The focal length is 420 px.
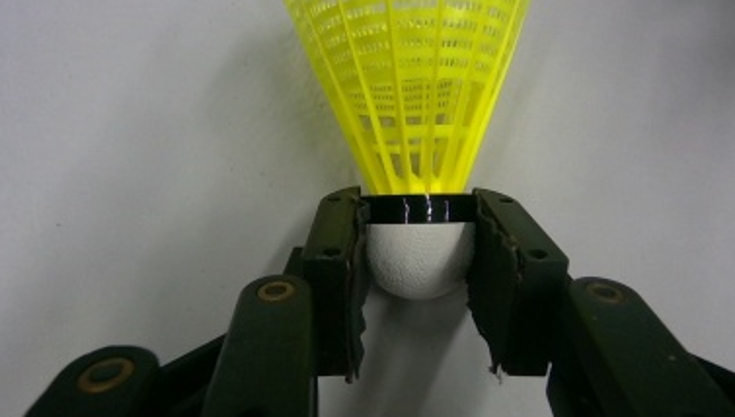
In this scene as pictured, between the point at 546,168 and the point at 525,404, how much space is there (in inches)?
2.47

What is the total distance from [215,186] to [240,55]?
40 mm

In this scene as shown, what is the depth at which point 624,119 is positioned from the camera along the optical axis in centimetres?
12.4

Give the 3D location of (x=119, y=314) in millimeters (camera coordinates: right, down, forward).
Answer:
(-59, 26, 102)

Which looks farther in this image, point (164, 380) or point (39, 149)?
point (39, 149)

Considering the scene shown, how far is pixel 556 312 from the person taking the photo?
7.3 cm

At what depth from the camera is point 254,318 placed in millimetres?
64

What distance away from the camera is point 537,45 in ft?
0.422

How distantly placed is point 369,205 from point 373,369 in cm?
4.2

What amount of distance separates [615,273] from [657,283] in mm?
12

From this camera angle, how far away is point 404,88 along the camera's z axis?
3.07 inches

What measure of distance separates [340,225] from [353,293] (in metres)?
0.013

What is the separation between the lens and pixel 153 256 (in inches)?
4.16

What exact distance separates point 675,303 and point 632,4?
95mm

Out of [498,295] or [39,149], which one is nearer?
[498,295]

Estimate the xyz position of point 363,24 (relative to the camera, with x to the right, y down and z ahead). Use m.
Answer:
(-0.001, -0.033, 0.075)

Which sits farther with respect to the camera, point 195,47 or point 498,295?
point 195,47

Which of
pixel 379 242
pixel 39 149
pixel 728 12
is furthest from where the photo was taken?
pixel 728 12

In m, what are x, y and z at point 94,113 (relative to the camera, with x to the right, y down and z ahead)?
(-0.074, -0.026, 0.114)

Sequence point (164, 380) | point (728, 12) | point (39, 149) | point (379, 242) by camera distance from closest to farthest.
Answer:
1. point (164, 380)
2. point (379, 242)
3. point (39, 149)
4. point (728, 12)

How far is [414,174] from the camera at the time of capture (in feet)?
0.278

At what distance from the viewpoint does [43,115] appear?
0.371 feet

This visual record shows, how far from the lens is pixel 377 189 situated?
0.087 meters
